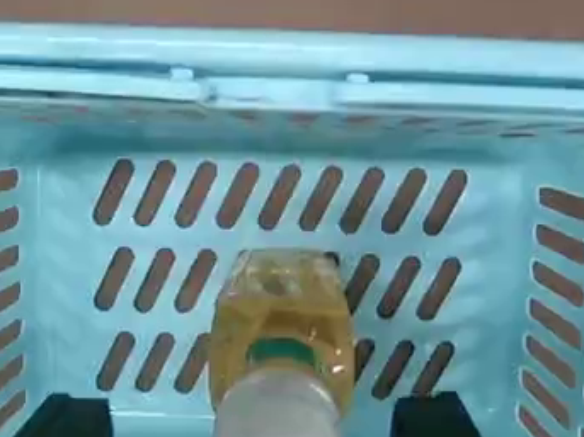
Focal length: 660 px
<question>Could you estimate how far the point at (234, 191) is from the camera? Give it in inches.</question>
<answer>13.7 inches</answer>
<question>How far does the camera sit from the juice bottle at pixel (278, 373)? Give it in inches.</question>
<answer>8.5 inches</answer>
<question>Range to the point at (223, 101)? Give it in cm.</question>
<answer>17.7 centimetres</answer>
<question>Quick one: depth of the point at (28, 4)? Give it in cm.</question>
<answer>33.3 centimetres</answer>
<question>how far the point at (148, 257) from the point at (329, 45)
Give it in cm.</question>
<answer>22.1 centimetres</answer>
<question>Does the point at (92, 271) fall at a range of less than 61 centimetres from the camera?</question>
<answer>yes</answer>
